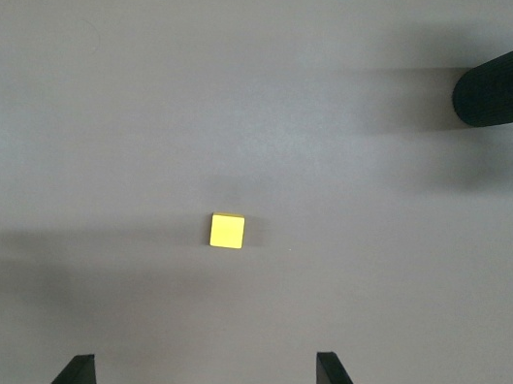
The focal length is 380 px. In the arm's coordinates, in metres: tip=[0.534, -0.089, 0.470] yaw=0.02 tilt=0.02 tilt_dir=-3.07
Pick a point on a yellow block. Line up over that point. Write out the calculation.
Yellow block: at (227, 226)
Spot straight below the gripper: (228, 229)
Gap right in the image ≈ -0.001 m
Gap up in the image ≈ 0.005 m
Image right, in the arm's axes = (cos(yaw), sin(yaw)) = (cos(0.02), sin(0.02)) = (1.000, 0.020)
Image up, in the arm's axes = (-sin(yaw), cos(yaw)) = (-0.020, 1.000)
Move = gap right × image right + gap up × image up = -0.001 × (1.000, 0.020) + 0.005 × (-0.020, 1.000) = (-0.001, 0.005) m
Goal = tip + move = (0.534, -0.089) + (-0.001, 0.005) = (0.533, -0.084) m
Distance to move = √((-0.001)² + 0.005²) = 0.005 m
Lined up before the move (within 0.02 m)? 0.005 < 0.02, so yes
